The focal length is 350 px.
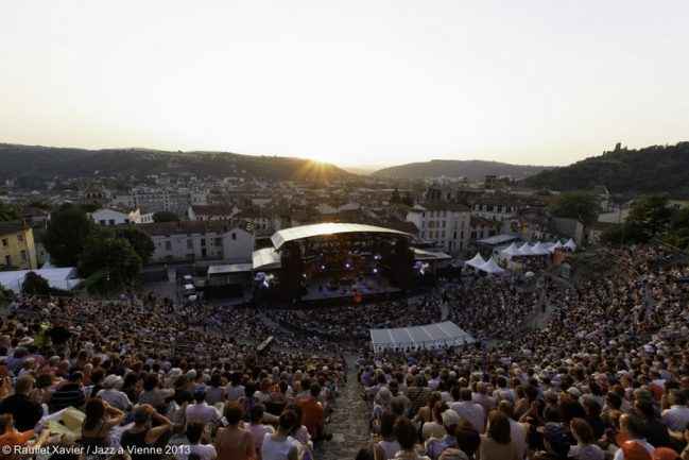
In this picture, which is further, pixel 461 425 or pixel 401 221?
pixel 401 221

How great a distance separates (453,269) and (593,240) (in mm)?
22421

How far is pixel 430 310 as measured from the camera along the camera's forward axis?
25.9 metres

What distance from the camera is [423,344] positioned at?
18.0 m

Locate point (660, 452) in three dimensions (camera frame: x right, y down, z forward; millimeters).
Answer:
(3098, 2173, 3471)

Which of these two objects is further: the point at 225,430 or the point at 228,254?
the point at 228,254

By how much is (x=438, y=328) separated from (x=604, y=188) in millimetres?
80609

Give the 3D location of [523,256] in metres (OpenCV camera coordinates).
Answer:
(17.64, 2.61, 34.84)

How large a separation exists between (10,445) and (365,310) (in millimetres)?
23615

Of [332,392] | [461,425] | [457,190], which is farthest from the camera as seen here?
[457,190]

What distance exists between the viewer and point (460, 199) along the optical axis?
6281cm

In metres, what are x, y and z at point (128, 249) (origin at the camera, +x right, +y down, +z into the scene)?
(-18.47, 1.64, 30.38)

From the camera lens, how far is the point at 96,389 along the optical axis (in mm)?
5730

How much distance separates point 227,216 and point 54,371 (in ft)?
171

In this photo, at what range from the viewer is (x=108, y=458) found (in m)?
3.92

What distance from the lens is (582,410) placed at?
4.47 m

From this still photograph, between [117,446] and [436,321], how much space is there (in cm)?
2215

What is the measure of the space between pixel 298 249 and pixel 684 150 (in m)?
96.6

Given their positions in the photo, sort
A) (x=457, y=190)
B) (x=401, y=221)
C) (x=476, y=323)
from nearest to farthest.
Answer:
(x=476, y=323) → (x=401, y=221) → (x=457, y=190)

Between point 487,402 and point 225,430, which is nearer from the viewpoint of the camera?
point 225,430

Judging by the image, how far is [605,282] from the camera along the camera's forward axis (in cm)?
2216

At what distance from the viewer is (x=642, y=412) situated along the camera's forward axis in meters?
4.34

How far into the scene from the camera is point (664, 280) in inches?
703
